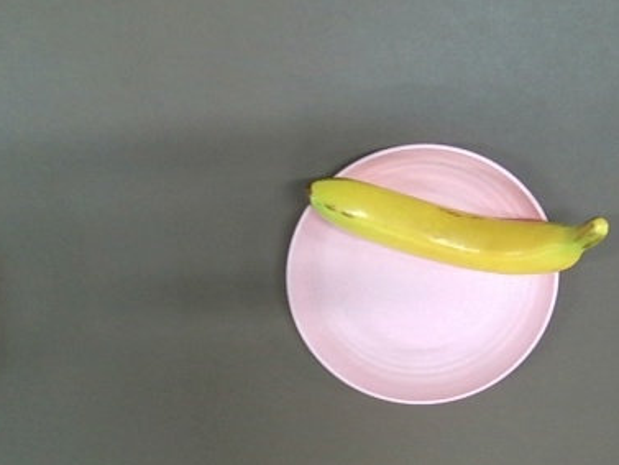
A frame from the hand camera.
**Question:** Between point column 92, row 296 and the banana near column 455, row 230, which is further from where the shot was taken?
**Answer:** point column 92, row 296

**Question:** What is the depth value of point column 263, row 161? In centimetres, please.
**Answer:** 47.8

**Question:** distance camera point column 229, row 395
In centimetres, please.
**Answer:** 52.2

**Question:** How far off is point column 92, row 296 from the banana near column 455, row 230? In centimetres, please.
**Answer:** 29.1

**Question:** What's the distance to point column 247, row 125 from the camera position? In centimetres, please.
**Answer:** 47.4

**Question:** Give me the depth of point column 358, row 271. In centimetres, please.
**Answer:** 47.8

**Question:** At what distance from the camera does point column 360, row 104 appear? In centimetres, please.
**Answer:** 46.2

